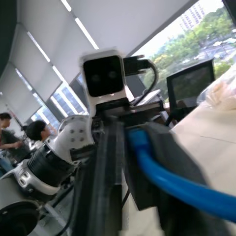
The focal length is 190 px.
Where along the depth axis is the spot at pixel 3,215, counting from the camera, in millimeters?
220

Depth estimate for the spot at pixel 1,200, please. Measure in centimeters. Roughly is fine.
23

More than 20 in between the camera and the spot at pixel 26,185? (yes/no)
no

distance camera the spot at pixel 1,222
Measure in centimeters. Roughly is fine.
22

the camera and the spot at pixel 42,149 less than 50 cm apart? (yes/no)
yes

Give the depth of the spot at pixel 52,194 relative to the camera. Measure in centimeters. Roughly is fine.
26

